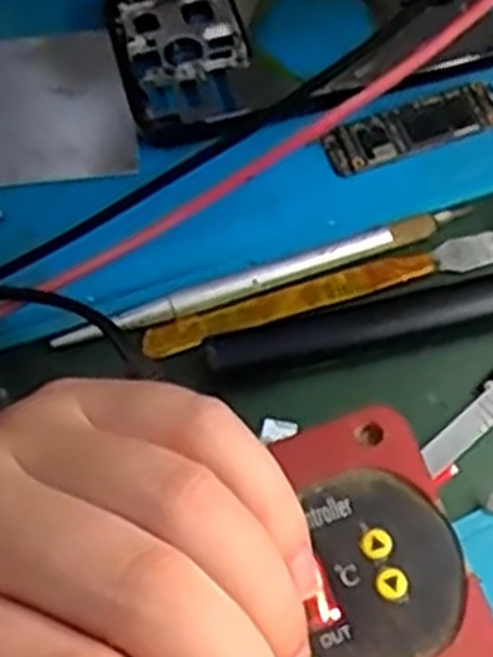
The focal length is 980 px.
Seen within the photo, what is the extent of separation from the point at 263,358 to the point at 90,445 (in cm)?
10.7

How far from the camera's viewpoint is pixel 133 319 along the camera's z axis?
0.32 meters

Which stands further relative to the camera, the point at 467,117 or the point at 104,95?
the point at 104,95

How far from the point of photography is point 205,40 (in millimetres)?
357

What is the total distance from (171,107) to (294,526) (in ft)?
0.63

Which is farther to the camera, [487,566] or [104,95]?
[104,95]

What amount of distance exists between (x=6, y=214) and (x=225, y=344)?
10.0 cm

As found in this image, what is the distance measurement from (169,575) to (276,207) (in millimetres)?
186

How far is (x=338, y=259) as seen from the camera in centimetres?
31.7

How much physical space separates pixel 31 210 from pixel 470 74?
161 mm

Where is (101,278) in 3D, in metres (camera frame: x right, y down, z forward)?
(-0.046, -0.016, 0.316)

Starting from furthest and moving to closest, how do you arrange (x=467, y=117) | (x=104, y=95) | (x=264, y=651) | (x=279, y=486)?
1. (x=104, y=95)
2. (x=467, y=117)
3. (x=279, y=486)
4. (x=264, y=651)

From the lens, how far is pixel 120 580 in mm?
169

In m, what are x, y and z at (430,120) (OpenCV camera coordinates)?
(0.064, -0.072, 0.338)

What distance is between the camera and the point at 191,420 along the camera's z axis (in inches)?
7.98

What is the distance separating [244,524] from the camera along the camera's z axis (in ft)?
0.61

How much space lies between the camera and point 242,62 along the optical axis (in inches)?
13.94

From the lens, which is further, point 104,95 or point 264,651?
point 104,95

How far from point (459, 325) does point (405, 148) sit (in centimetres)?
7.1

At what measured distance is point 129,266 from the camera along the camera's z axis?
32.6 centimetres

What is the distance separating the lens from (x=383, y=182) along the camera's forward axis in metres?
0.33

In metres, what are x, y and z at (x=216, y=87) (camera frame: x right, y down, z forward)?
(-0.010, -0.085, 0.353)

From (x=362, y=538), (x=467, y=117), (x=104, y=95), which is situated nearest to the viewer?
(x=362, y=538)
